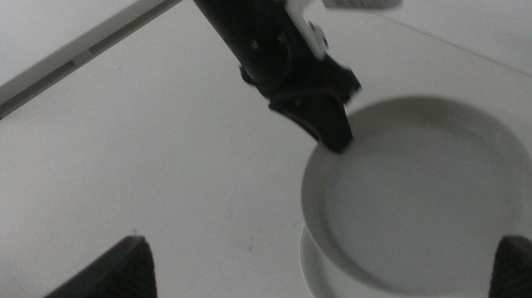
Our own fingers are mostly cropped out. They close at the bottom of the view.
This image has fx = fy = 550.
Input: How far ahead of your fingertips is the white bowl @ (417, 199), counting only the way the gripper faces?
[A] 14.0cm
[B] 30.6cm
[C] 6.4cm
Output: B
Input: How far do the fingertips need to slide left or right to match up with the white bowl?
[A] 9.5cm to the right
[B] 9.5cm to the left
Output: A
